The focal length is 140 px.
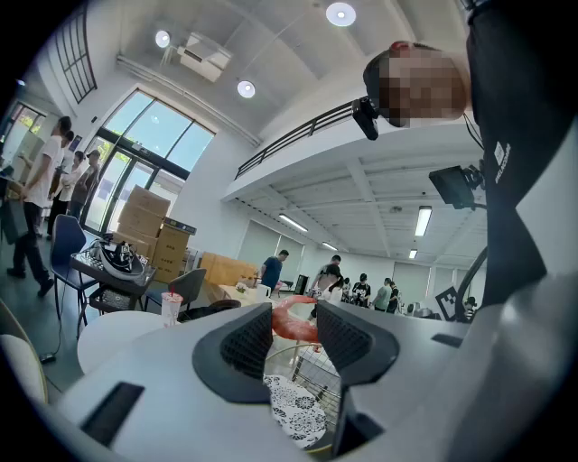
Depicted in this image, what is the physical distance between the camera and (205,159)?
3.400 meters

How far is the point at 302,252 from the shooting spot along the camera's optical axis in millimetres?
6413

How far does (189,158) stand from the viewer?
127.73 inches

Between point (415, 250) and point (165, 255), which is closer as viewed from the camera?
point (165, 255)

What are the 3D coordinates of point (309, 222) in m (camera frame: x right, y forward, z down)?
(0.521, 3.874, -0.303)

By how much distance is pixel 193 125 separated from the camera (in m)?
3.138

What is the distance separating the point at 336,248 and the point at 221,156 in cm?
537.1

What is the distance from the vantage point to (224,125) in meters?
3.588

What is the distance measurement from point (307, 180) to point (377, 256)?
4.555m

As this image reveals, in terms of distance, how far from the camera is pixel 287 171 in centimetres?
188.6

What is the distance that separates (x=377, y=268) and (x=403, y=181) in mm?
4310

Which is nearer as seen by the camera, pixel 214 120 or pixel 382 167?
pixel 382 167

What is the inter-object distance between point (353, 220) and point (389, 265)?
10.123 ft

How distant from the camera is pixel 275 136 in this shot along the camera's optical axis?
3463 millimetres

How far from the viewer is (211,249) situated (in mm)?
3677

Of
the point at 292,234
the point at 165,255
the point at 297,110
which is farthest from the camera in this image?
the point at 292,234

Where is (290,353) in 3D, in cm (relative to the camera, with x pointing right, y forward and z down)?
(-1.3, 169.3, 185.7)
